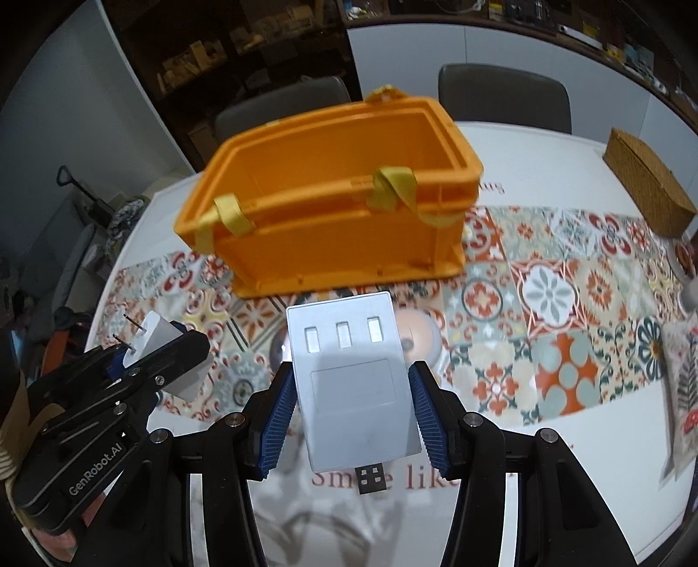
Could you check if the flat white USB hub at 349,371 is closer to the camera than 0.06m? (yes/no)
No.
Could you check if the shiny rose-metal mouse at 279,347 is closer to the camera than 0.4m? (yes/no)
Yes.
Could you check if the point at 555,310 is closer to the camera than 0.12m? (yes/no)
No.
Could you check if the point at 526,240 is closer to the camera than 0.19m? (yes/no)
No.
